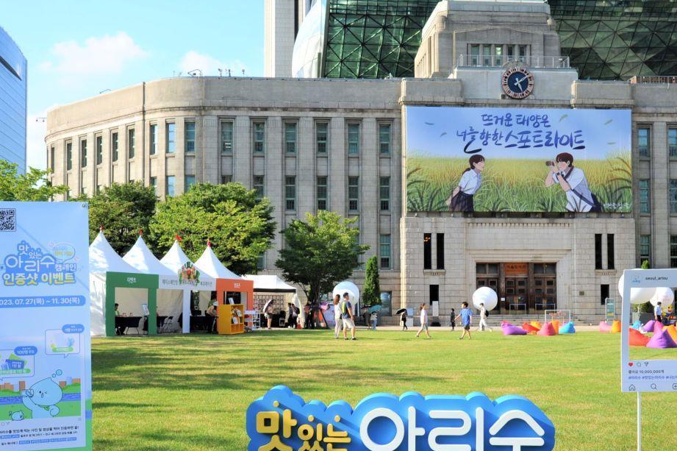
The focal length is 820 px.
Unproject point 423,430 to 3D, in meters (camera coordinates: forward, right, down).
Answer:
(7.29, 0.76, 1.83)

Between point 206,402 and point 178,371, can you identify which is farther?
point 178,371

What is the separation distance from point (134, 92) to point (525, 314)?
36.1 m

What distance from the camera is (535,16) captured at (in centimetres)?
6767

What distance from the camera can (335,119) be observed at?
65.6 metres

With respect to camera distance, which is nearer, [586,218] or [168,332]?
[168,332]

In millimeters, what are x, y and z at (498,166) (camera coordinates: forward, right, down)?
(62492, 12113, -4460)

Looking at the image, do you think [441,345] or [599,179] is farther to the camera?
[599,179]

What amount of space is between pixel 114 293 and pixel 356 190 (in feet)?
115

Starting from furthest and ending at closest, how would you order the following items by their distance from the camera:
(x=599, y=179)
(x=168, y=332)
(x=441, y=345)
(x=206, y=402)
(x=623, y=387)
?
(x=599, y=179), (x=168, y=332), (x=441, y=345), (x=206, y=402), (x=623, y=387)

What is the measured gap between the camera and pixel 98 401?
43.6ft

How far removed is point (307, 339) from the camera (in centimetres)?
3351

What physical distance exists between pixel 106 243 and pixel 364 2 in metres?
47.1

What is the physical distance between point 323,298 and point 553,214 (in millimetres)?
19125

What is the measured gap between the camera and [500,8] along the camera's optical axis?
67660 mm

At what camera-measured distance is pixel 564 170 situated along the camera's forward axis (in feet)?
207

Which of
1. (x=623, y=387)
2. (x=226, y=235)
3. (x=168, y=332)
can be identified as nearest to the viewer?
(x=623, y=387)

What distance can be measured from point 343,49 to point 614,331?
1840 inches

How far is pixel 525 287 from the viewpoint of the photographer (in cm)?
6398

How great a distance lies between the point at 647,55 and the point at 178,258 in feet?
193

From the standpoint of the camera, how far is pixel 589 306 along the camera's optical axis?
2473 inches

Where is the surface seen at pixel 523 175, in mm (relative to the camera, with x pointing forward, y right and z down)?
(62638, 14109, -3803)

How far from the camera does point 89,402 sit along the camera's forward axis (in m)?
7.06
